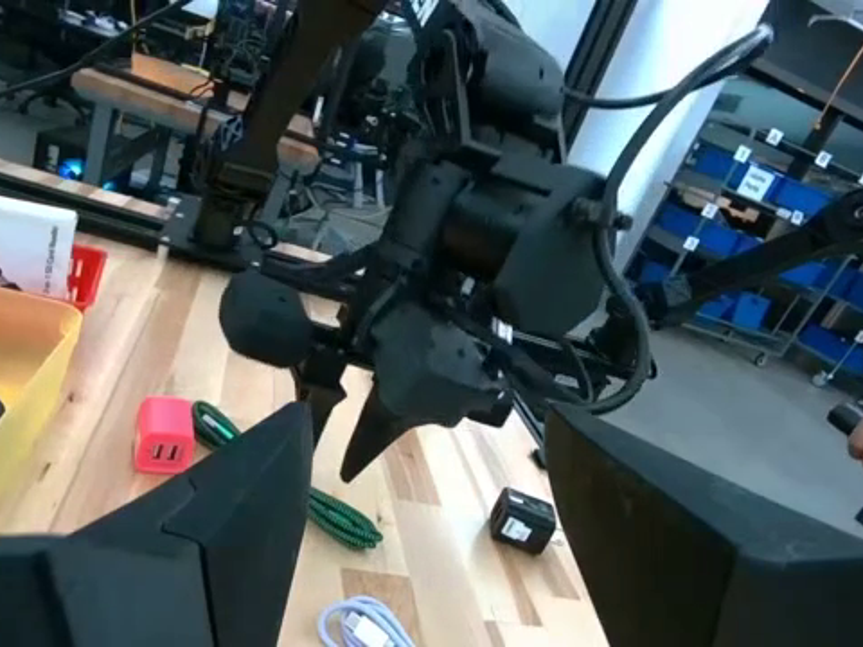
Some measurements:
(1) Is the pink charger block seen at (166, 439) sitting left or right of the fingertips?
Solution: left
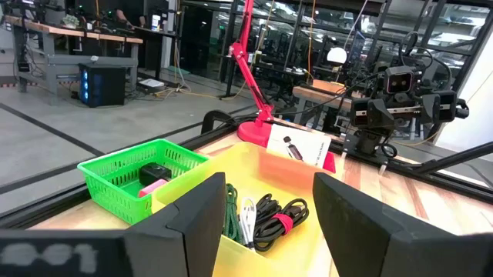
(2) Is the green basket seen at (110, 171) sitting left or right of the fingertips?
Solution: left
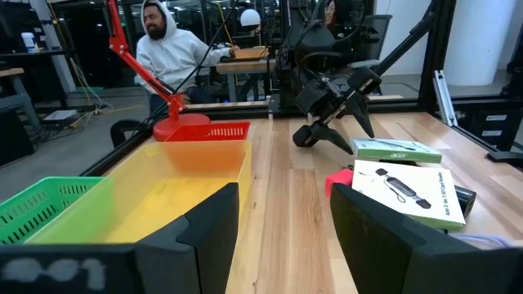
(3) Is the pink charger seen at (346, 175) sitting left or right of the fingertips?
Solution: right
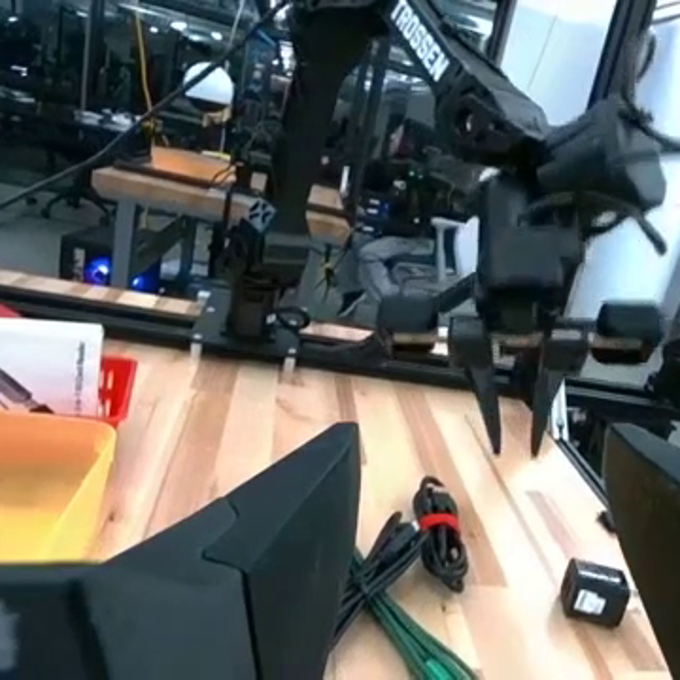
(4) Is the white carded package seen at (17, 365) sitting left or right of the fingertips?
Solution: left
